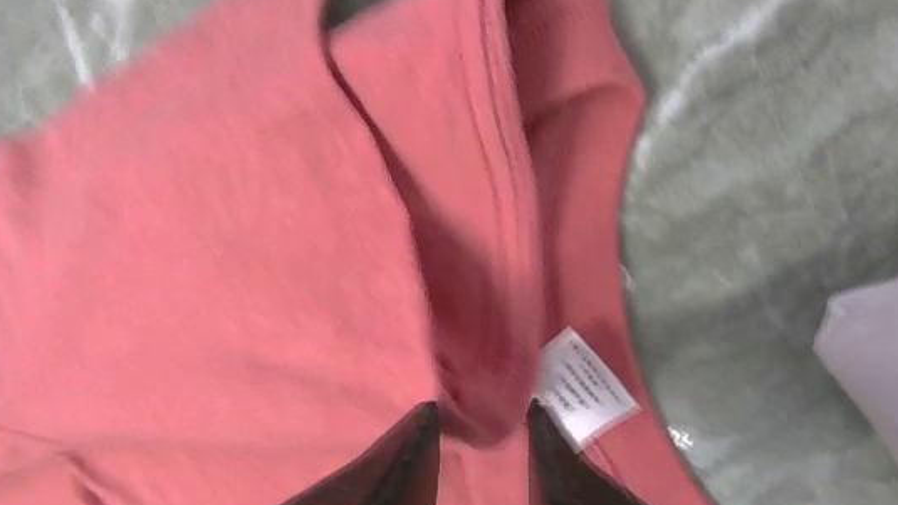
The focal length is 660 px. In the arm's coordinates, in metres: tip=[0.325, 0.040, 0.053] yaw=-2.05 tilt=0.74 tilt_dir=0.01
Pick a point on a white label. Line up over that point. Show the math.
White label: pixel (583, 396)
Going straight down, the gripper lands at: (506, 402)
Error right in the image ≈ 0.013 m
Error up in the image ≈ -0.002 m
Image right, in the arm's axes = (cos(yaw), sin(yaw)) = (cos(-2.05), sin(-2.05)) = (-0.461, -0.887)
Image up, in the arm's axes = (-sin(yaw), cos(yaw)) = (0.887, -0.461)
Move = error right * image right + error up * image up = 0.013 * (-0.461, -0.887) + (-0.002) * (0.887, -0.461) = (-0.008, -0.011) m
Target = tip + move = (0.325, 0.040) + (-0.008, -0.011) = (0.317, 0.029) m
Length of the move = sqrt((-0.008)^2 + (-0.011)^2) = 0.014 m
Lined up before the move (within 0.02 m)? 0.014 < 0.02, so yes
